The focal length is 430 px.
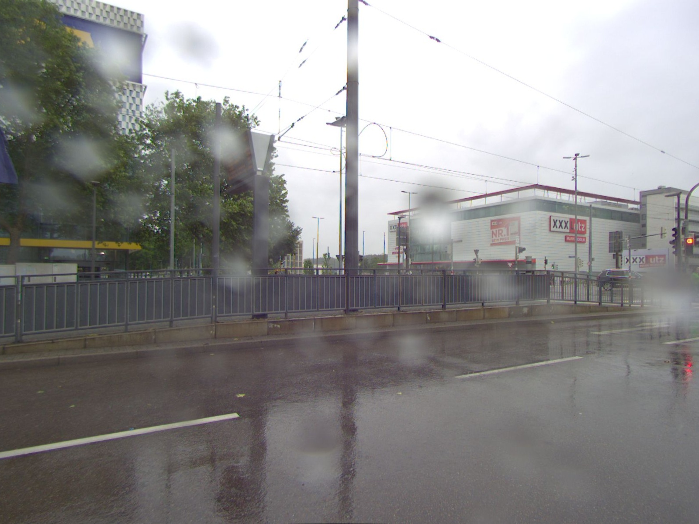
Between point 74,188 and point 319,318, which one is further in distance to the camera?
point 74,188

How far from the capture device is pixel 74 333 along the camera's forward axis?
6.59m

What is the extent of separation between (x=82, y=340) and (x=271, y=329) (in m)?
3.11

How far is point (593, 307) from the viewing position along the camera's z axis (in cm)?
1429

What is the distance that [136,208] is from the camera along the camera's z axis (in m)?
34.6

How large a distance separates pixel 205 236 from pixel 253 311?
3255cm

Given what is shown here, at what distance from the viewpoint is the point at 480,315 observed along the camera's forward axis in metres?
11.1

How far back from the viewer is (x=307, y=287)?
879 cm

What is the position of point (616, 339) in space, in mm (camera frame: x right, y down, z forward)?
(9453, 2662, 15438)

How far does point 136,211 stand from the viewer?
113 ft

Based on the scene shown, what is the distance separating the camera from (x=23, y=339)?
617cm

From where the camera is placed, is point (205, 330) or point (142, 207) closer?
point (205, 330)

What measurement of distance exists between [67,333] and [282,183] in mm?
36104

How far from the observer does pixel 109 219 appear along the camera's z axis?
31.5 metres

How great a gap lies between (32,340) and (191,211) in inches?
1447

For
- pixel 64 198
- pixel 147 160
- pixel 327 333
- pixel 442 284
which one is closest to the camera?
pixel 327 333

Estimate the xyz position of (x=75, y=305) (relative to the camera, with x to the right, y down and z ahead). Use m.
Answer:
(-4.27, 0.65, 6.60)

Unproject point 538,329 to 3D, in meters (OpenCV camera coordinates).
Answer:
(5.48, 1.91, 12.63)

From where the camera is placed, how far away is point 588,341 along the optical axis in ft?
47.9

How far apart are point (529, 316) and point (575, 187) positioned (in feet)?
145

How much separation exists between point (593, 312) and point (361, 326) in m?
8.39

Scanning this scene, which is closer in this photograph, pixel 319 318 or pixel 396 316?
pixel 319 318

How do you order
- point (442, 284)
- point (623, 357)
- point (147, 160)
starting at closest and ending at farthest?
point (442, 284) → point (623, 357) → point (147, 160)
